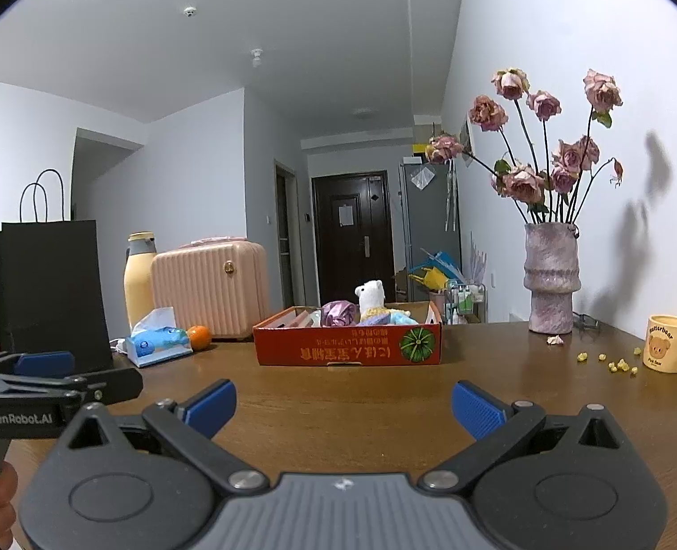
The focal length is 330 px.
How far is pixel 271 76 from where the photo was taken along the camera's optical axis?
9.192 ft

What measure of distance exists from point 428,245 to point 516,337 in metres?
2.647

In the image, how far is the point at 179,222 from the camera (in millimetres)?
3151

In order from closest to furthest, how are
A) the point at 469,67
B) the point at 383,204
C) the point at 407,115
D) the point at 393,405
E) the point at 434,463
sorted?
the point at 434,463
the point at 393,405
the point at 469,67
the point at 407,115
the point at 383,204

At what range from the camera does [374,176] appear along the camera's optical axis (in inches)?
195.10

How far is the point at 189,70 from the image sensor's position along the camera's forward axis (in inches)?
94.00

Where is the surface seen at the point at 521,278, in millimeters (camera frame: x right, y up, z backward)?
(859, 0, -1393)

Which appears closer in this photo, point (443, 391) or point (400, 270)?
point (443, 391)

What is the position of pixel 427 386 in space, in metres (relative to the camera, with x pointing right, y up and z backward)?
(0.125, -0.155, -0.435)

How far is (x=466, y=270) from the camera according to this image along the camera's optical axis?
9.200 feet

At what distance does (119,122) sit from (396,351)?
385.9cm

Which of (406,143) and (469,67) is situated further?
(406,143)

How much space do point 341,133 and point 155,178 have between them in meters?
2.738

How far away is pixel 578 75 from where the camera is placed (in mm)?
602

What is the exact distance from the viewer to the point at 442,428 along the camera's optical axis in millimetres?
318

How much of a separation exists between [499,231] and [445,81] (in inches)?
76.75

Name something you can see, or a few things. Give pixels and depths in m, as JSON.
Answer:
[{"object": "brown wooden table", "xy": [367, 397], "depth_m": 0.420}]

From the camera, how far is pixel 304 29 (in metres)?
2.095
